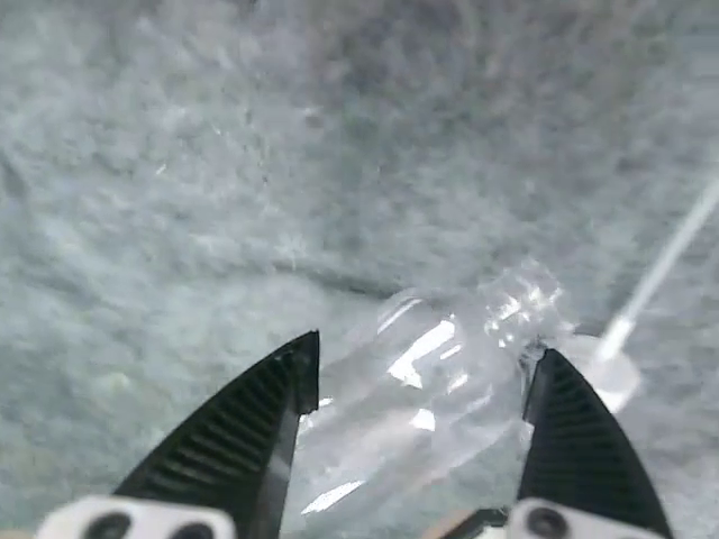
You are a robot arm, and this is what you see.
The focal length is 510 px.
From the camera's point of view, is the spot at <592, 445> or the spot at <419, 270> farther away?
the spot at <419, 270>
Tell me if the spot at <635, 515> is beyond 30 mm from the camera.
yes
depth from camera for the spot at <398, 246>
141 mm
